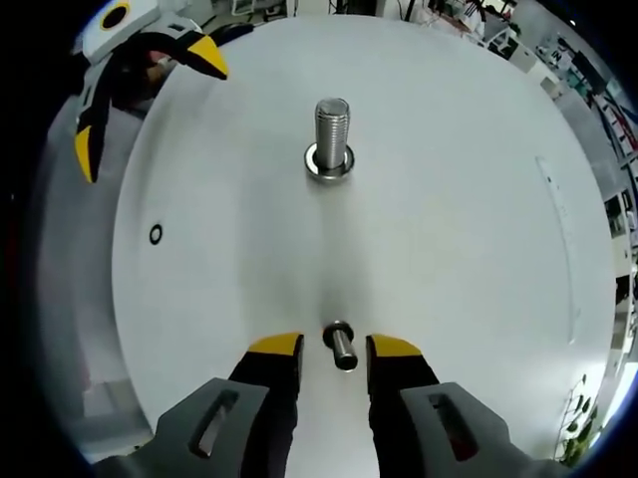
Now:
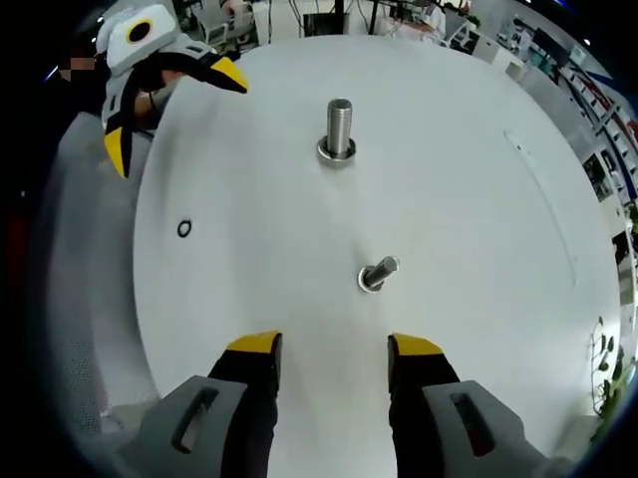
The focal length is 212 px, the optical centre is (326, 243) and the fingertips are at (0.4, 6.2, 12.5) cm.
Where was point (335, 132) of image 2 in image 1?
[326, 144]
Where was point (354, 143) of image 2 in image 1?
[352, 153]
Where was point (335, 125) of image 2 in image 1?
[325, 136]
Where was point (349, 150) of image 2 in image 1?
[344, 165]
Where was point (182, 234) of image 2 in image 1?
[154, 240]
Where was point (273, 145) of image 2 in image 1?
[257, 146]
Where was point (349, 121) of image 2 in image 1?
[345, 131]
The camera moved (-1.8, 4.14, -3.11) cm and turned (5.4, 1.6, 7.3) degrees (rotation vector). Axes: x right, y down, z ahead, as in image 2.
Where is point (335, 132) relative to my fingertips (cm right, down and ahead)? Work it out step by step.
Match in image 1: (326, 144)
Lens distortion: too large to triangulate
Estimated depth ≈ 15.5 cm
Right of the camera ≈ 0.7 cm
Down from the camera ≈ -9.0 cm
From the fingertips = (right, down, depth) − fingertips = (0.7, -9.0, 15.5) − (0.4, 6.2, 12.5) = (0.3, -15.2, 3.0) cm
Between the fingers? no
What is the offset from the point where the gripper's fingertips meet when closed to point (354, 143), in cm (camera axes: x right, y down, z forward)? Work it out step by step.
Match in image 1: (352, 153)
Lens distortion: too large to triangulate
Estimated depth ≈ 18.1 cm
Right of the camera ≈ 2.6 cm
Down from the camera ≈ -9.3 cm
From the fingertips = (right, down, depth) − fingertips = (2.6, -9.3, 18.1) − (0.4, 6.2, 12.5) = (2.2, -15.5, 5.6) cm
Between the fingers? no
